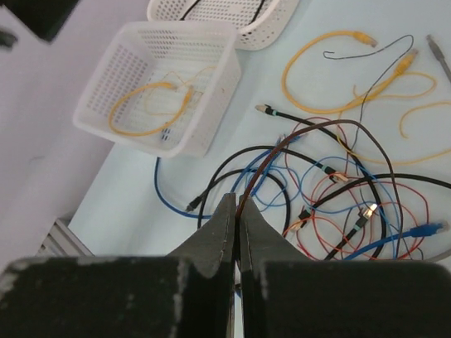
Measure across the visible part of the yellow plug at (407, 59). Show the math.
Actual span ≈ 4.6 cm
Opposite edges: (396, 73), (416, 49)
Span in pixels = √((416 − 396)² + (73 − 49)²) = 31 px
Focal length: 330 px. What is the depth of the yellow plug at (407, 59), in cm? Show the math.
Distance = focal length × actual span / span in pixels = 330 × 4.6 / 31 = 49.0 cm
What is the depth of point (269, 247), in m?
0.084
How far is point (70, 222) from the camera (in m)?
0.751
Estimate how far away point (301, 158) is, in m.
0.504
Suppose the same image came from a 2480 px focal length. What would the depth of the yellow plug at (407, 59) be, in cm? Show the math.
Distance = focal length × actual span / span in pixels = 2480 × 4.6 / 31 = 368.0 cm
